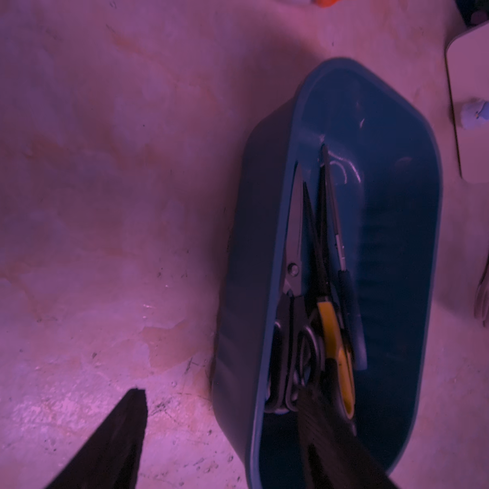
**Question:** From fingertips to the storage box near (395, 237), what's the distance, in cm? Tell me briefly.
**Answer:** Straight-line range from the fingertips to the storage box near (395, 237): 20.8 cm.

